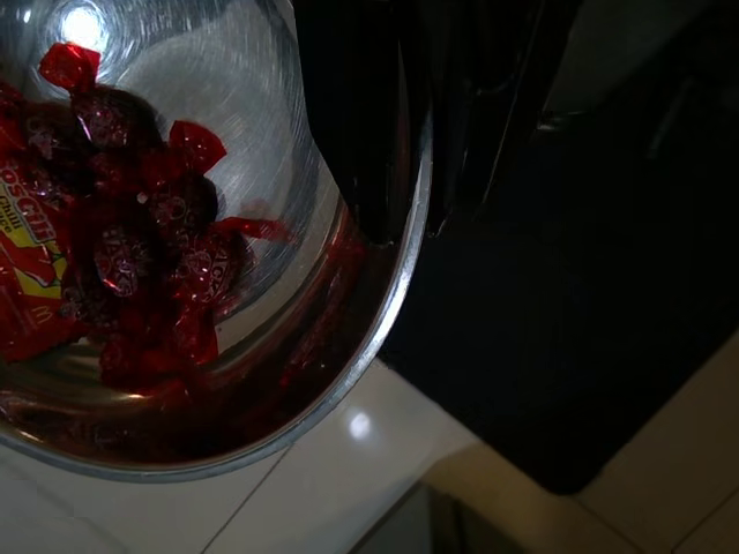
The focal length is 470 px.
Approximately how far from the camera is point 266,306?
0.15 metres

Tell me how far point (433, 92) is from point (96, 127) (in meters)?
0.13

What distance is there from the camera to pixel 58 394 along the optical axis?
14.9 cm

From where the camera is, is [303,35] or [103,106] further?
[103,106]

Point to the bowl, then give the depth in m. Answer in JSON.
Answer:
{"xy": [232, 173], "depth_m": 0.145}

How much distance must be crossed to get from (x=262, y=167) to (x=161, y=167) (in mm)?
36

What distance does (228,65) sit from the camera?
0.14 m

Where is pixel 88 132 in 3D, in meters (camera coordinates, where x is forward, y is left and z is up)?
(0.155, 0.094, 0.047)

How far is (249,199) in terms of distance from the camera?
14.4cm

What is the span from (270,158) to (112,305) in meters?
0.07

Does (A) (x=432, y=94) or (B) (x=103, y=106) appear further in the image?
(B) (x=103, y=106)

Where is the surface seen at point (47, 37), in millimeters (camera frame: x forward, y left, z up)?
(143, 99, 72)

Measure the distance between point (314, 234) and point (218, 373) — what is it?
0.179 feet

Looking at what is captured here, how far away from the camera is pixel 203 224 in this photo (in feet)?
0.49

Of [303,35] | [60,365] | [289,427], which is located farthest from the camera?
[60,365]

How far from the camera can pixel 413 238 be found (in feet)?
0.29

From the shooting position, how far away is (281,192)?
0.14 metres

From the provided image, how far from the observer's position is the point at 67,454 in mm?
132
